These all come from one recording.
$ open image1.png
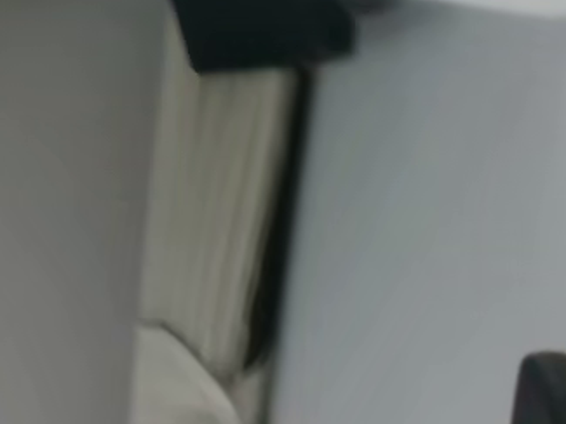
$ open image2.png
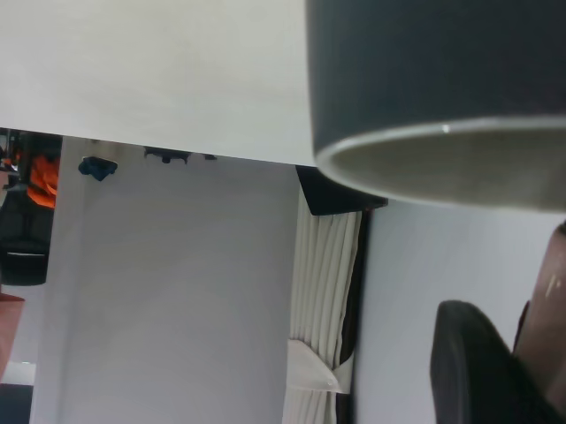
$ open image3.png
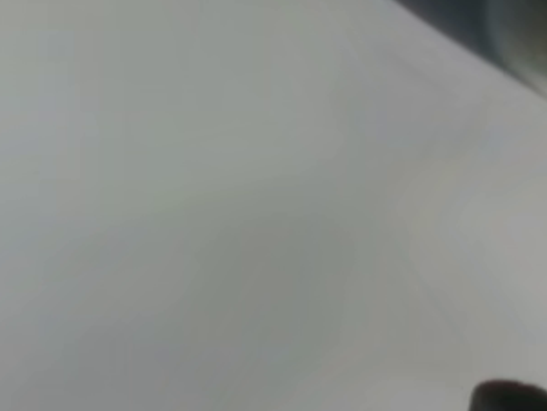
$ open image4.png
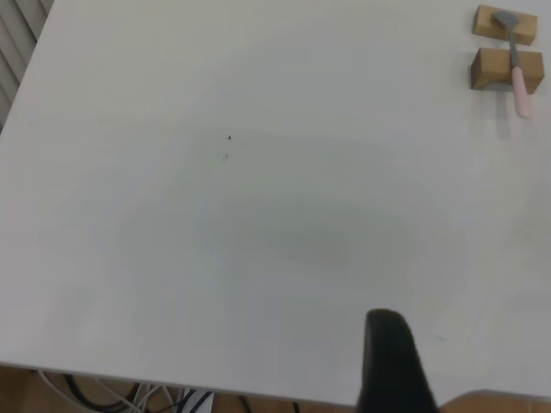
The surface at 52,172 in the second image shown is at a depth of 2.43 meters.
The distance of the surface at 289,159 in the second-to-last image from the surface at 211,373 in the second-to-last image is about 0.09 meters.
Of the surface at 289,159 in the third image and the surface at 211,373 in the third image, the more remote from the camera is the surface at 211,373 in the third image.
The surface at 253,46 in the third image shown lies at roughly 0.30 meters from the camera.
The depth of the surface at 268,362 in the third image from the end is 1.38 meters.
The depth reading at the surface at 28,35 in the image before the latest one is 0.26 meters.
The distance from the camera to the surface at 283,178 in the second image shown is 1.46 meters.
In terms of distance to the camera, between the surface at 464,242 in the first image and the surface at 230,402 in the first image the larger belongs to the surface at 230,402 in the first image.
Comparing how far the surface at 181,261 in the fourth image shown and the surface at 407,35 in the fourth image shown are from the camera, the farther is the surface at 407,35 in the fourth image shown.
